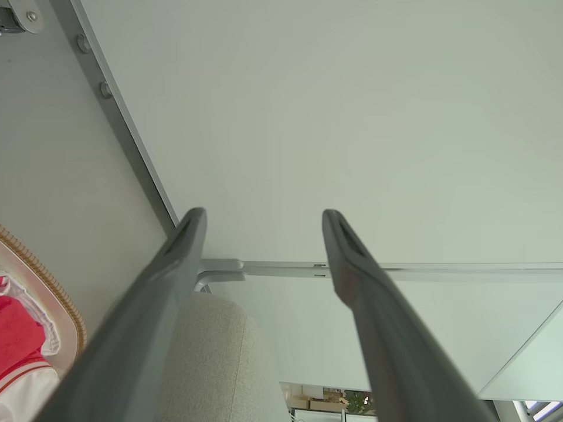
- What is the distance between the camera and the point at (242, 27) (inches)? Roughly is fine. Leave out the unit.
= 19
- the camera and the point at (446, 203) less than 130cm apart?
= yes
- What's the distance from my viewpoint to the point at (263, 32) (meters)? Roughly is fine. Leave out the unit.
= 0.48
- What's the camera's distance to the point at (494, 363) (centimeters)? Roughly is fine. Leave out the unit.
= 123
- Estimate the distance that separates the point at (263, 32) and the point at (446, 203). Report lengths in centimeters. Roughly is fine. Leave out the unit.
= 56
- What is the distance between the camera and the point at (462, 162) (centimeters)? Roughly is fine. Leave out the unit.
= 62
